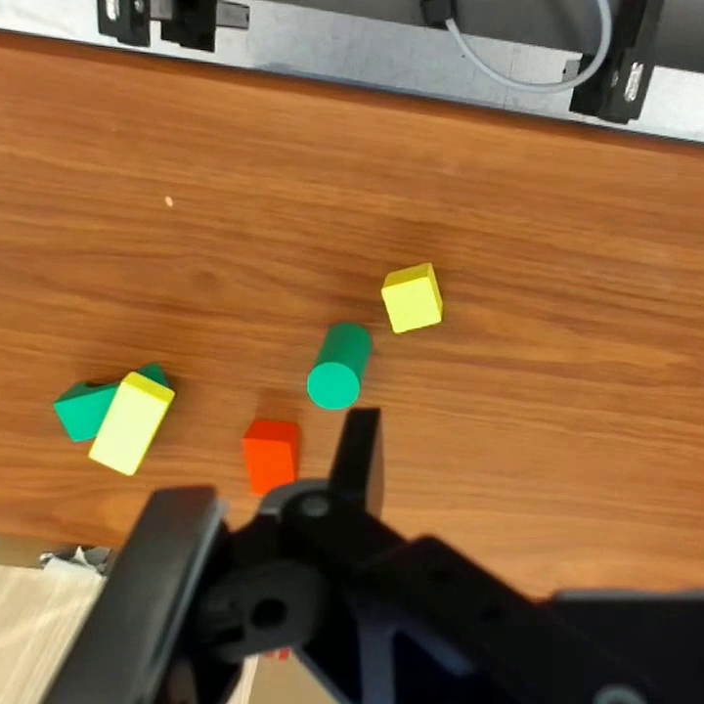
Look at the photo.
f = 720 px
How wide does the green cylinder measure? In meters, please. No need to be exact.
0.03m
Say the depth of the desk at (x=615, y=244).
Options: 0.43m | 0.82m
0.43m
